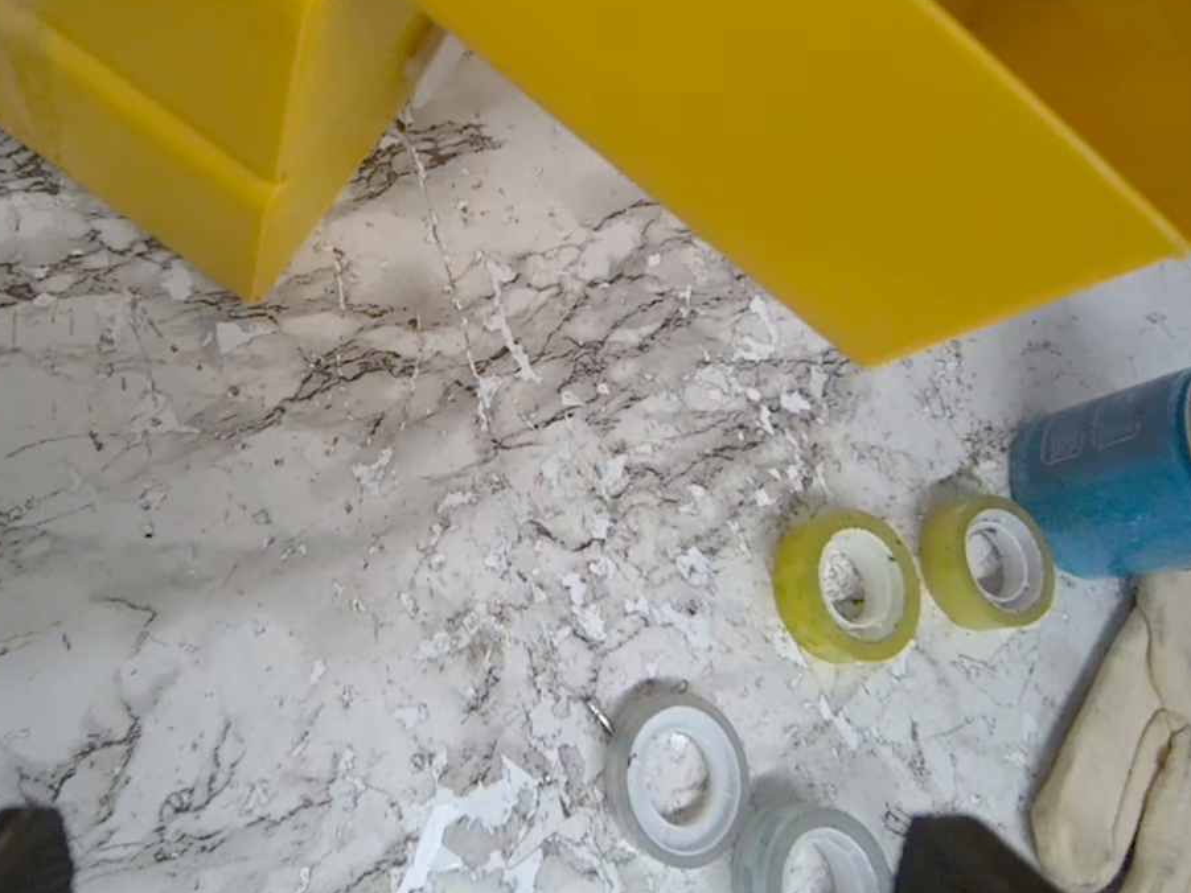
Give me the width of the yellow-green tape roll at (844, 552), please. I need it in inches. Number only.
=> 2.0
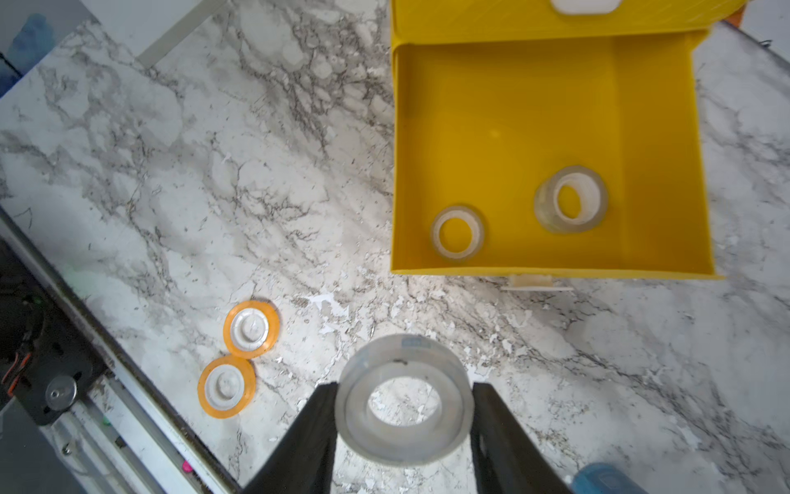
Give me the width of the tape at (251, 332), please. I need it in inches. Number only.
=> 2.2
